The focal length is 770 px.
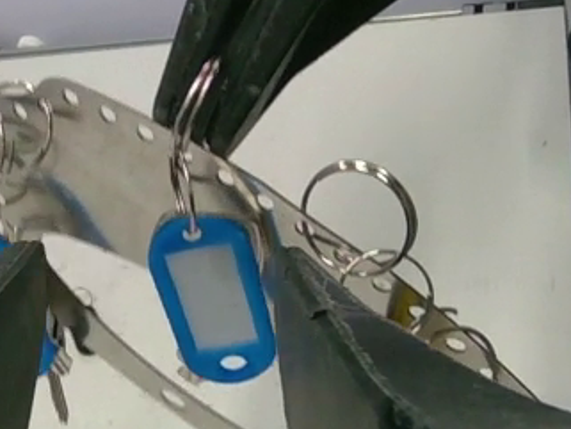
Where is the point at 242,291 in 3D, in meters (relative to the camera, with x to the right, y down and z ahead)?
(-0.009, 0.016, 0.161)

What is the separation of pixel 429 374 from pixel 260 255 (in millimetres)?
77

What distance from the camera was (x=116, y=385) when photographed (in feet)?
1.636

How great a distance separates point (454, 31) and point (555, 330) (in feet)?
1.160

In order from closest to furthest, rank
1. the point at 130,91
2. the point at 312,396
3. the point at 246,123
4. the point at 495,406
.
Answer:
the point at 495,406
the point at 312,396
the point at 246,123
the point at 130,91

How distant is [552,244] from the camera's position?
20.34 inches

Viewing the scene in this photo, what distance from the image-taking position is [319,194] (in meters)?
0.596

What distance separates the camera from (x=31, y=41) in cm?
94.7

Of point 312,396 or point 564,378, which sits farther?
point 564,378

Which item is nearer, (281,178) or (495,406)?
(495,406)

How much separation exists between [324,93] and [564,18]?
221 mm

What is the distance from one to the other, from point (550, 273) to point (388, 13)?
0.404m

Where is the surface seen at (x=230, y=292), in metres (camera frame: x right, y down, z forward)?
(-0.012, 0.016, 0.161)

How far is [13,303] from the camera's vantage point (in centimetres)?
11.5

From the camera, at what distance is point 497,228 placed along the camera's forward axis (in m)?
0.536

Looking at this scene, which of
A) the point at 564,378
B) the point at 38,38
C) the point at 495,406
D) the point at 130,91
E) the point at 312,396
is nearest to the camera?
the point at 495,406

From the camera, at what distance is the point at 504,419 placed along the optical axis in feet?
0.240

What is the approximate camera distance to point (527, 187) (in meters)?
0.560

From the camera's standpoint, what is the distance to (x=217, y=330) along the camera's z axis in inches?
6.44

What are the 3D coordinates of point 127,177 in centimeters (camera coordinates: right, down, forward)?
(-3.4, -0.8, 15.9)

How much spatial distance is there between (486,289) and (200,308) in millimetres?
367

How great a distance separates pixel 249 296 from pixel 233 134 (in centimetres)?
3.4

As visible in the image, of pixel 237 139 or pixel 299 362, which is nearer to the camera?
pixel 299 362
